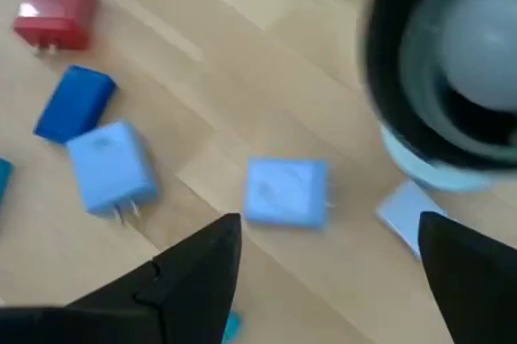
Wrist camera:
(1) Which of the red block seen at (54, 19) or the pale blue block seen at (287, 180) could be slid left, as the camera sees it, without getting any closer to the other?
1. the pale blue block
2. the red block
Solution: 2
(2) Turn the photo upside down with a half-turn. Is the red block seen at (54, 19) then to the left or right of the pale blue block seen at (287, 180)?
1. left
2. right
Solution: 2
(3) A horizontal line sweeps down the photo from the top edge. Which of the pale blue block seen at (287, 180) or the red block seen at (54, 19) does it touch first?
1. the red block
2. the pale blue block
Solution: 1
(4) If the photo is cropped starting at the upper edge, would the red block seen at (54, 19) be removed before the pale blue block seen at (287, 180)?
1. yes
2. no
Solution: 1
